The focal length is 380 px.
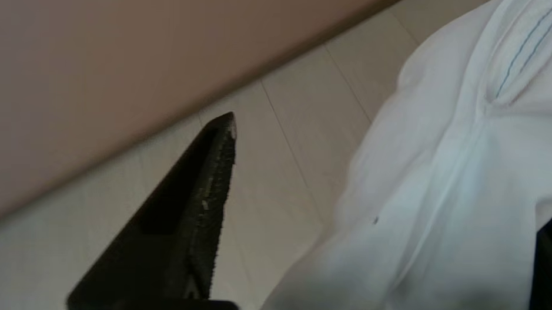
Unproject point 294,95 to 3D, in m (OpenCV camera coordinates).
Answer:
(0.050, -0.148, 0.945)

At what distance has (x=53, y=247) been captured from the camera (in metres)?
1.03

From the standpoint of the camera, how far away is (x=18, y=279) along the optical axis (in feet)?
3.39

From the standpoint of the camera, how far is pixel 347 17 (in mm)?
948

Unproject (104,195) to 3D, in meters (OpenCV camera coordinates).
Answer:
(-0.429, 0.102, 1.015)

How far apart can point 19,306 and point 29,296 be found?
1.62 inches

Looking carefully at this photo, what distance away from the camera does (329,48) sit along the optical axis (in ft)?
3.17

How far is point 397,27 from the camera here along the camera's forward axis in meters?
0.92

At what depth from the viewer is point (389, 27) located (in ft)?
3.04

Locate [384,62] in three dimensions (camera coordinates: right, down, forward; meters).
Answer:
(0.263, -0.224, 0.892)

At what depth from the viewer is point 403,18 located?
938 millimetres

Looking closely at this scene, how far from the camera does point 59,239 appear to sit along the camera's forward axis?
1.04 m

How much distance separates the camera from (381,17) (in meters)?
0.94
